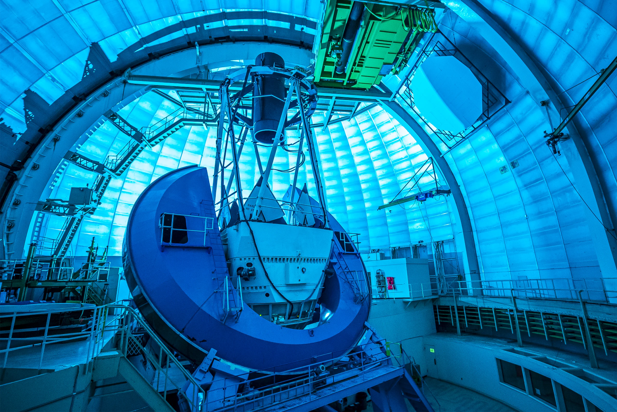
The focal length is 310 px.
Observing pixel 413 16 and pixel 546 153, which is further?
pixel 546 153

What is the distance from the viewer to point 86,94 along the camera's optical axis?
52.1 ft

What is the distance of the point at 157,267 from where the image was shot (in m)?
8.05

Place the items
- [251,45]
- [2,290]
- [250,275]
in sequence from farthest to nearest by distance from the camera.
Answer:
[251,45]
[2,290]
[250,275]

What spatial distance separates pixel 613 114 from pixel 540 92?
2.66m

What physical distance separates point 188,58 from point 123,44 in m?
3.16

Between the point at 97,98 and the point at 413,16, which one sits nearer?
the point at 413,16

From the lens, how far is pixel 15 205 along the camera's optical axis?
1441 cm

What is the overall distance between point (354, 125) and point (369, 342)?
20480 mm

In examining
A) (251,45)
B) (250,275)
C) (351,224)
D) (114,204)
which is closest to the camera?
(250,275)

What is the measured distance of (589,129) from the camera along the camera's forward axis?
42.8 feet

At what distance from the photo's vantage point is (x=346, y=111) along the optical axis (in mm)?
22969

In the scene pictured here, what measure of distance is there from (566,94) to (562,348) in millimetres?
12074

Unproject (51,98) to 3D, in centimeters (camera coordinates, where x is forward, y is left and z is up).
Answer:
(1461, 1200, 502)

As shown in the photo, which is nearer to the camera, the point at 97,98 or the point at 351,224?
the point at 97,98

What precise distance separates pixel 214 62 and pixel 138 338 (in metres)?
15.6

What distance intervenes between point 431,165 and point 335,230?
14478mm

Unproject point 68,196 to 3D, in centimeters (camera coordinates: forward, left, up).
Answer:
(2180, 1675, 68)

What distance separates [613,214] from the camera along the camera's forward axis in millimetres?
12719

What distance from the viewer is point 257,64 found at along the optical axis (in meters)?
13.3

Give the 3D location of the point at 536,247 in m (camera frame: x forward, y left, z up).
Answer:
(17.39, -12.66, -2.29)

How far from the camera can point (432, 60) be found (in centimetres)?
1656

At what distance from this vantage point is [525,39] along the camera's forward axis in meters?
13.8
